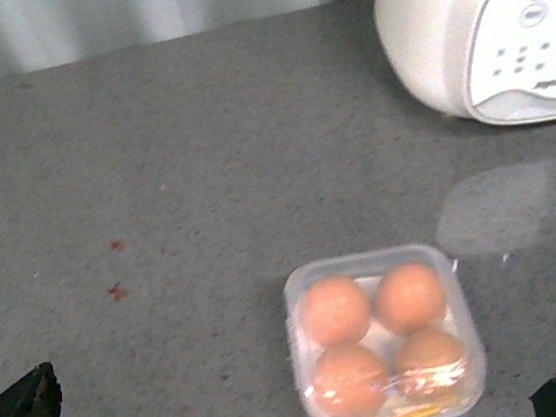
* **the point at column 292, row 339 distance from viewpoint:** 33.4 cm
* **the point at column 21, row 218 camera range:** 50.0 cm
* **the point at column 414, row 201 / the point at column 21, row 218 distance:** 33.0 cm
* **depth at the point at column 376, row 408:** 30.4 cm
